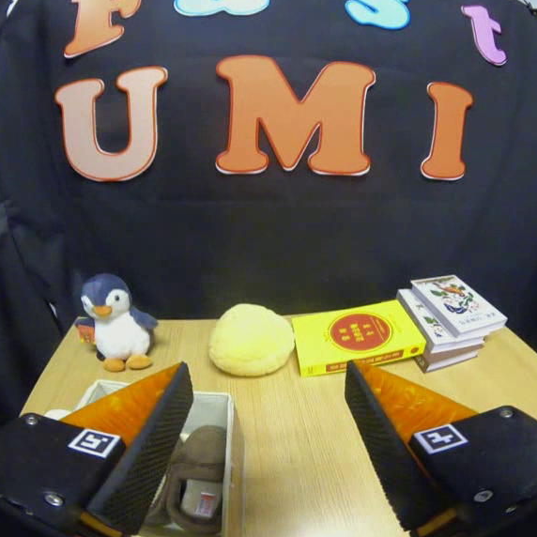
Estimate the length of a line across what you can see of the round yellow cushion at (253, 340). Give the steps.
Physical span ≈ 15.7 cm
Endpoints: (210, 340), (293, 340)
Span in the image = 293 - 210 = 83 px
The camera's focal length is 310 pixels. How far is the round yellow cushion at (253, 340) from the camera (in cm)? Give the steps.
Distance = focal length · physical span / span in the image = 310 · 15.7 / 83 = 58.6 cm
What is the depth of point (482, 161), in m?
0.733
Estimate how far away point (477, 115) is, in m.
0.672
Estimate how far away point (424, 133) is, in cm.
69.0
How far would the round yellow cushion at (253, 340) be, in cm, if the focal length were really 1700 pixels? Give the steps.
Distance = focal length · physical span / span in the image = 1700 · 15.7 / 83 = 321.6 cm
